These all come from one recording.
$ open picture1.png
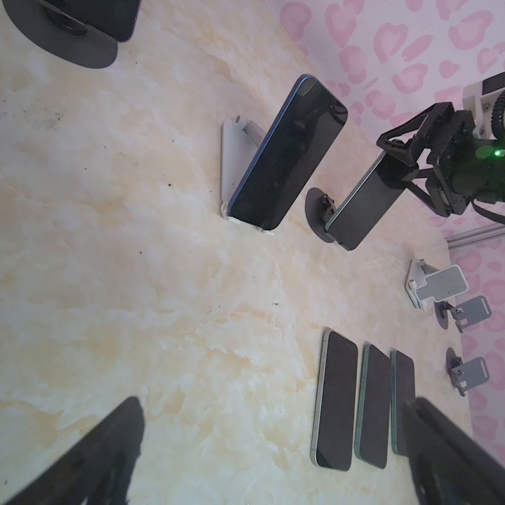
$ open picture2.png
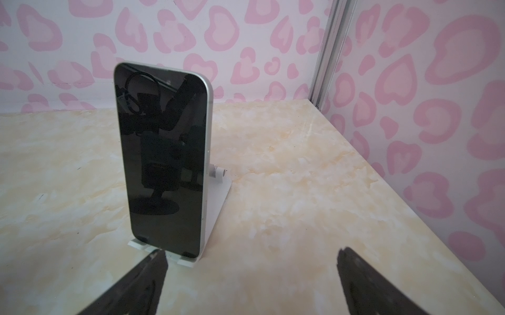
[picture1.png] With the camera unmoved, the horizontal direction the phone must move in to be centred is left.
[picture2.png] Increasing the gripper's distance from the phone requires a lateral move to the right.
